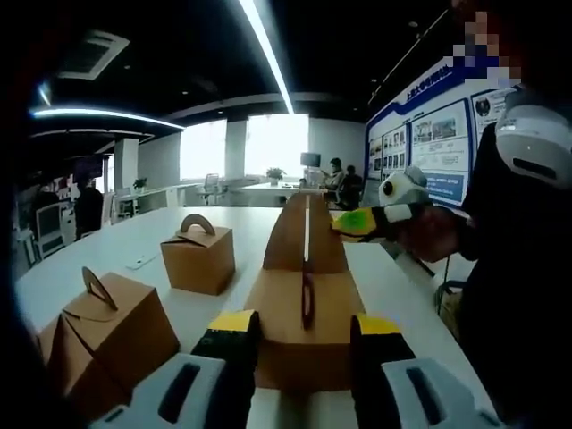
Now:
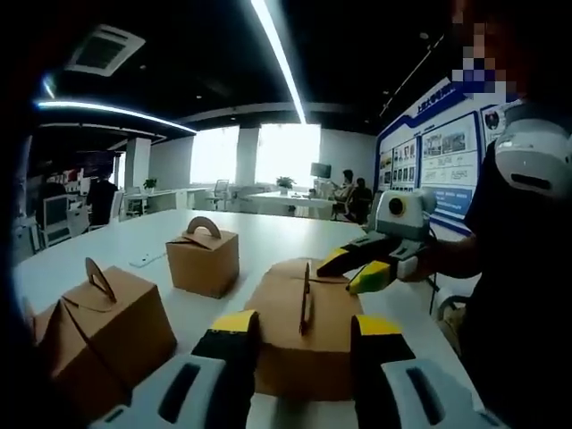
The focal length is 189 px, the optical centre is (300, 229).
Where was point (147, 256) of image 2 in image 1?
[143, 257]
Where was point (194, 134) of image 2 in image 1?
[181, 130]
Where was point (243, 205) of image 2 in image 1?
[234, 198]
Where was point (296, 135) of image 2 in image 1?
[284, 125]
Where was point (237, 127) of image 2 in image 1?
[224, 120]
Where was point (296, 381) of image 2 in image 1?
[301, 374]
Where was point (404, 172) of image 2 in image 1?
[394, 158]
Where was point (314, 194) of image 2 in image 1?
[304, 184]
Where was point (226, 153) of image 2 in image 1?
[215, 147]
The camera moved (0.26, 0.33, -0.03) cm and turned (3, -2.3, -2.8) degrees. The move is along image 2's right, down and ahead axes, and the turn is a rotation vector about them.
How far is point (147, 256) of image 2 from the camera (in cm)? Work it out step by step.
Same point in image 1: (143, 257)
Lens distortion: too large to triangulate
Estimated depth ≈ 35.9 cm
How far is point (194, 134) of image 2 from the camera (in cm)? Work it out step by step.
Same point in image 1: (181, 130)
Lens distortion: too large to triangulate
Estimated depth ≈ 430.1 cm
